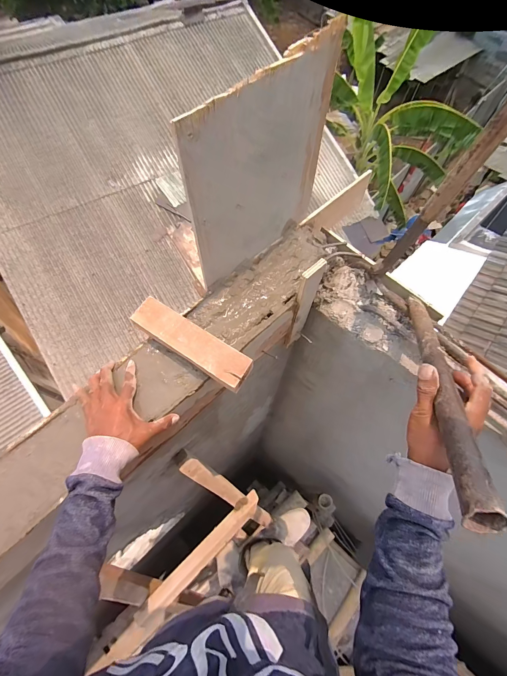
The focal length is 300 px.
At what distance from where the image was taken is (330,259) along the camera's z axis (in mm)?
670

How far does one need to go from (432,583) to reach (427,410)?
0.578 ft

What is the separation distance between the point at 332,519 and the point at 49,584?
178.0cm

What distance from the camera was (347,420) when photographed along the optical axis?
1.422 m

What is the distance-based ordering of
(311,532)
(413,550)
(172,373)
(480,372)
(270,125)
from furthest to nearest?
(311,532), (172,373), (270,125), (480,372), (413,550)

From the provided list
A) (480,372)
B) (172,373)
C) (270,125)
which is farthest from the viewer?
(172,373)

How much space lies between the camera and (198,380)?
1.708 ft

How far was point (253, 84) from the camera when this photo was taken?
366mm

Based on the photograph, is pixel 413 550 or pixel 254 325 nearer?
pixel 413 550

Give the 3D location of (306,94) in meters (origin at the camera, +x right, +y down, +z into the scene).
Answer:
(0.078, -0.357, 0.435)

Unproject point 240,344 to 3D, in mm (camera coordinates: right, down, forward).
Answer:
(-25, 11, 553)

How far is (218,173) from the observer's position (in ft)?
1.386

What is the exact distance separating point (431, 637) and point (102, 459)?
16.57 inches

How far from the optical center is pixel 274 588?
0.616 metres

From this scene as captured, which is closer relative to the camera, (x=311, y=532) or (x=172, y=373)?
(x=172, y=373)

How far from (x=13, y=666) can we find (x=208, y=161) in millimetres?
570

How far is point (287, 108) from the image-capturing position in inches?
16.81

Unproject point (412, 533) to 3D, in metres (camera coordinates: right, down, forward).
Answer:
(0.177, 0.218, 0.332)

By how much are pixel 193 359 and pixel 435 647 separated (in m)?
0.436

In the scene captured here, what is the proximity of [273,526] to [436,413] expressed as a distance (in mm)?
972

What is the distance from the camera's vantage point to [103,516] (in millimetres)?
383

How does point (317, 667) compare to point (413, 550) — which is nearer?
point (413, 550)

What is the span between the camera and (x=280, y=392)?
53.38 inches
